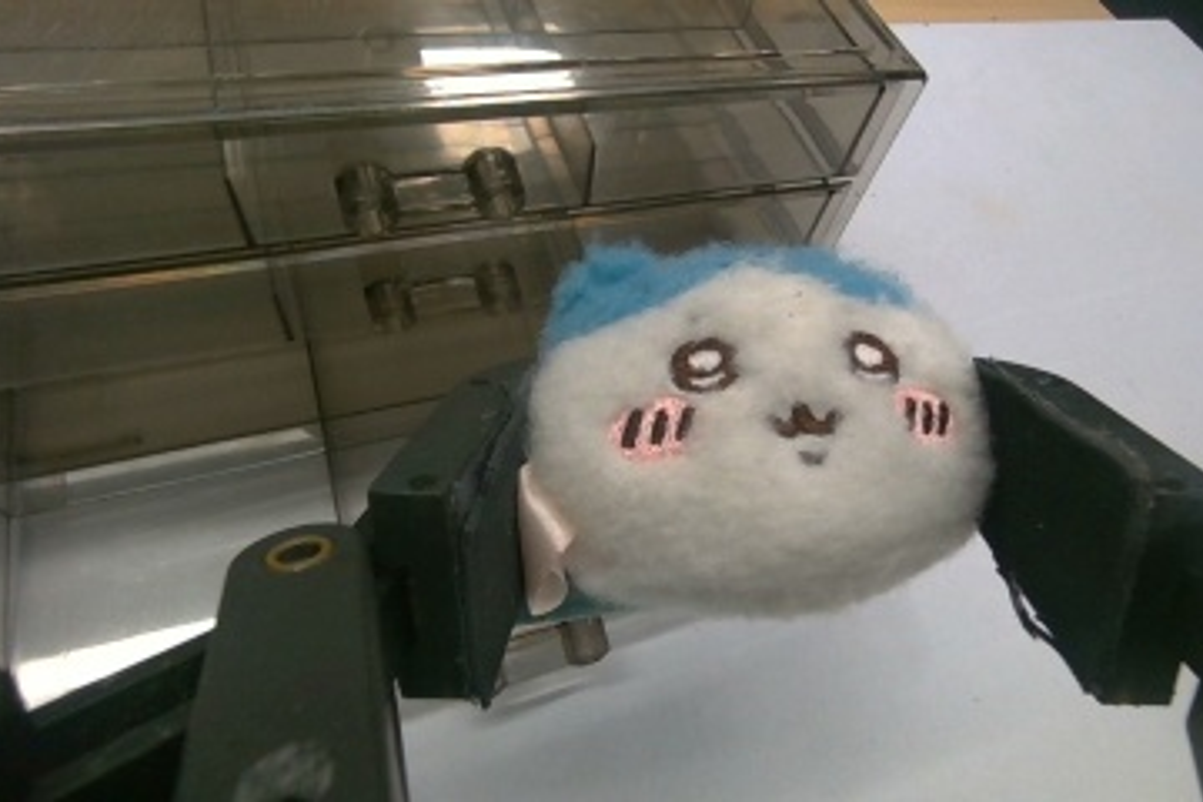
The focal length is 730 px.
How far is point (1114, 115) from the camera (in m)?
0.397
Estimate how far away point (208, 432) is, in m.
0.196
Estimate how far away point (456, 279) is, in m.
0.175
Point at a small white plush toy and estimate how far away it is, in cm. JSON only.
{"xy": [756, 472], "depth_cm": 7.2}
